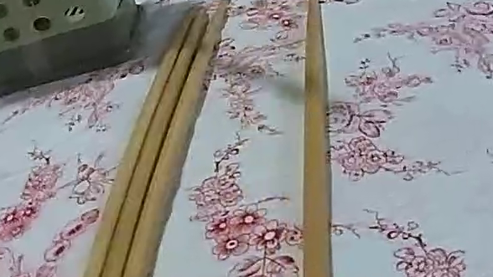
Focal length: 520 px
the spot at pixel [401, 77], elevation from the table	0.0 cm
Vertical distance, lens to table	12.4 cm
